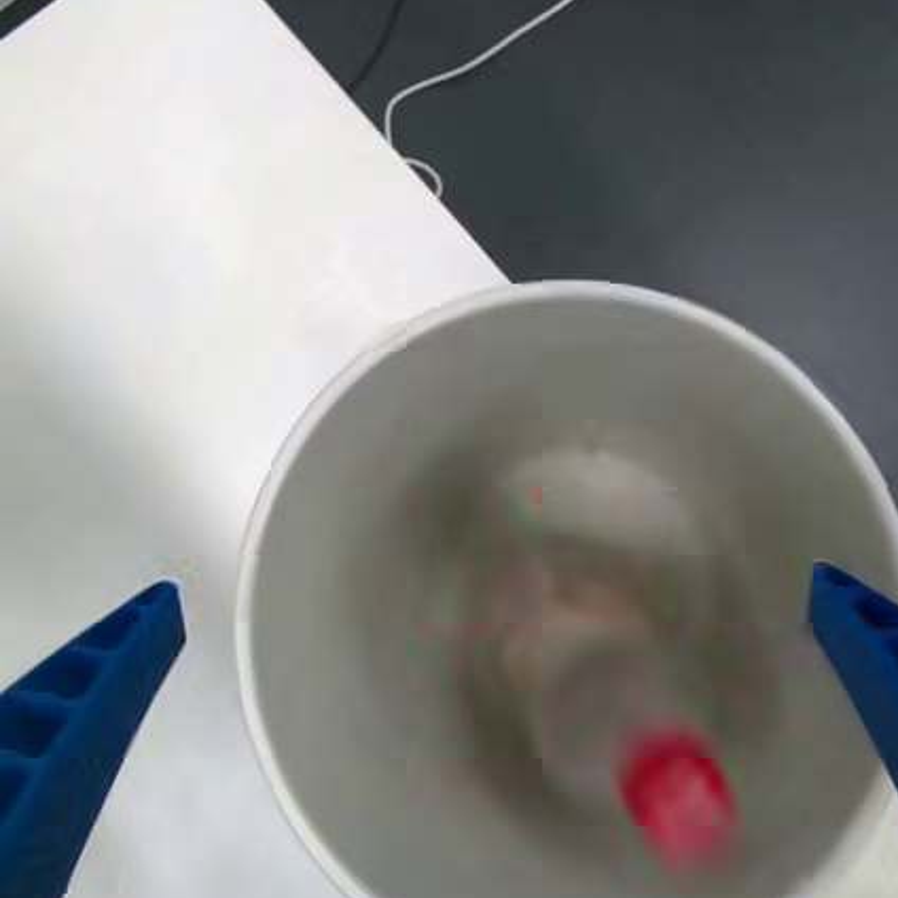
Edge to edge, how wide is the bottle? Answer: Approx. 7.9 cm.
Straight-line distance, the bottle at column 668, row 786 to the gray bin at column 342, row 627? Answer: Approx. 13.6 cm.
How far from the camera would you say the bottle is? Answer: Approx. 30.3 cm.
Camera-to-gray bin range? Answer: Approx. 32.5 cm.
